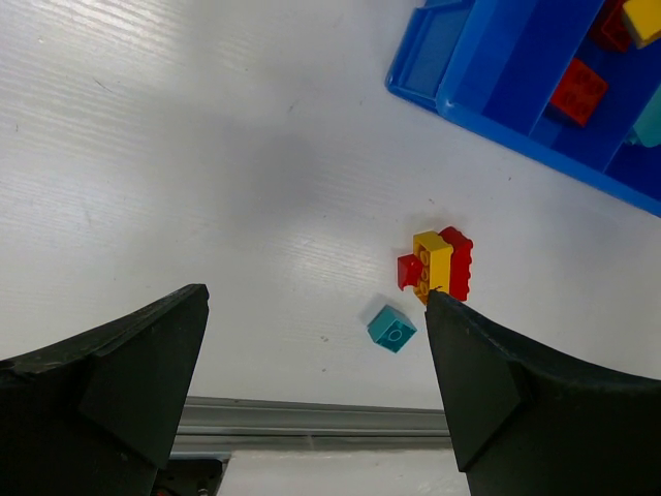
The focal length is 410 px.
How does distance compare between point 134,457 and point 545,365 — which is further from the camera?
point 134,457

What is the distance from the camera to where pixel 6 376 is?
65mm

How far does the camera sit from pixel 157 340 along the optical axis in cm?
11.0

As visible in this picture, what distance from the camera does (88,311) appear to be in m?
0.306

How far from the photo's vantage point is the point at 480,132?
9.35 inches

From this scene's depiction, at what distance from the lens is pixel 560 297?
1.504 feet

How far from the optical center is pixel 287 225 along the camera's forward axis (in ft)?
1.050

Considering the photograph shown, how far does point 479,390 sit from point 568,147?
1.001ft

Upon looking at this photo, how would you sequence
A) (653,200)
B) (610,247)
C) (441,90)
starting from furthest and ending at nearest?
(610,247), (653,200), (441,90)

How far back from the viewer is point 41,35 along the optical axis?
0.731ft

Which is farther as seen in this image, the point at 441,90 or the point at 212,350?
the point at 212,350

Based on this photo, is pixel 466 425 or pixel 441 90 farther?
pixel 441 90

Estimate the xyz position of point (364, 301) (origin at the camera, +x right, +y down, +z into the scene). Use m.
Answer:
(0.031, 0.046, 0.378)

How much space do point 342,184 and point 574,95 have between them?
0.177 m

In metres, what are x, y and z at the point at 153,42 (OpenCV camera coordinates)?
(-0.105, -0.124, 0.239)

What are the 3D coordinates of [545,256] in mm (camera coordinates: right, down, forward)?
(225, 5, 421)

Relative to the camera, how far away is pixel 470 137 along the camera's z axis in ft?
1.082

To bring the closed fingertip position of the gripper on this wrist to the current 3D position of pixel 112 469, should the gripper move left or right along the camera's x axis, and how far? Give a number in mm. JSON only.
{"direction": "left", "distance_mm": 42}

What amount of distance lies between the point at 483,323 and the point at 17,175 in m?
0.285

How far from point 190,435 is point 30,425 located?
0.382 meters

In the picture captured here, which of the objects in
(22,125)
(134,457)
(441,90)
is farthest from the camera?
(22,125)

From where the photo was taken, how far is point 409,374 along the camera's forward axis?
0.447m

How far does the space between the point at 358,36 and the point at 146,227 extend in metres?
0.198

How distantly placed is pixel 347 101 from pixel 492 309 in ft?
0.904

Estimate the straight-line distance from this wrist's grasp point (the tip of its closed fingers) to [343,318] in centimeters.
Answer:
23.7

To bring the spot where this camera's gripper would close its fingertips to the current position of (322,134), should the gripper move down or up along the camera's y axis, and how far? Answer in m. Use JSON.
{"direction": "up", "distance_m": 0.101}

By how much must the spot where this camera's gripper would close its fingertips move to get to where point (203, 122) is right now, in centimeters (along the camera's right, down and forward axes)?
(-7.8, -10.2, 11.8)
